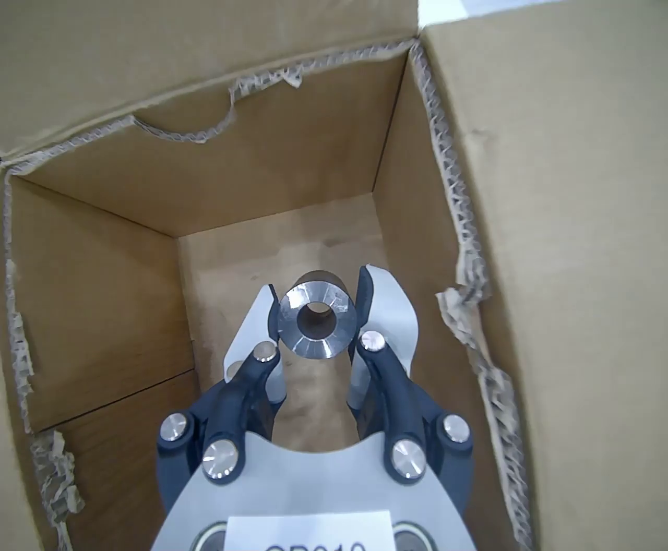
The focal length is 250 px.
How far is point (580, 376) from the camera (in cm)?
10.0
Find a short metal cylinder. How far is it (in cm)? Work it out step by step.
Position in the image: (319, 295)
Edge pixels: (278, 314), (356, 314)
Span in the image = 356 - 278 = 78 px
Physical span: about 3.4 cm
Distance = focal length * physical span / span in the image = 250 * 3.4 / 78 = 10.9 cm
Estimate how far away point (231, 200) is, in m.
0.233
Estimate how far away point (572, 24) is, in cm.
11.0
